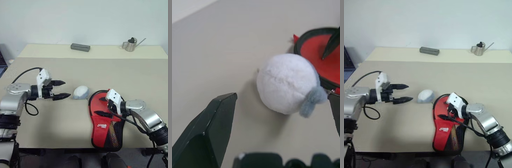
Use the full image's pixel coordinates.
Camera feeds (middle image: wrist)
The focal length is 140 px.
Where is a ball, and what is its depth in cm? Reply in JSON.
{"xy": [287, 83], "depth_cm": 14.1}
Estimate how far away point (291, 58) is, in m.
0.156
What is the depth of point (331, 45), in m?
0.245
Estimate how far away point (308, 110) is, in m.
0.137
